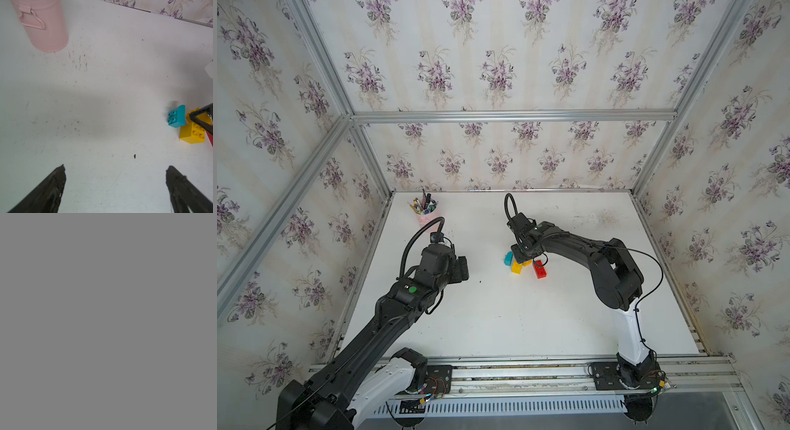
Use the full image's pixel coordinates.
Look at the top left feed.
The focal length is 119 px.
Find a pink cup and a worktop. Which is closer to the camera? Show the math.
Pink cup: at (45, 26), depth ≈ 24.4 cm
Worktop: at (95, 110), depth ≈ 27.5 cm
Compare the depths: 24.4 < 27.5
Closer to the camera: pink cup
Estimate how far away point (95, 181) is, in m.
0.227
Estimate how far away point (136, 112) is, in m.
0.293
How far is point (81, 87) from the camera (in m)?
0.287
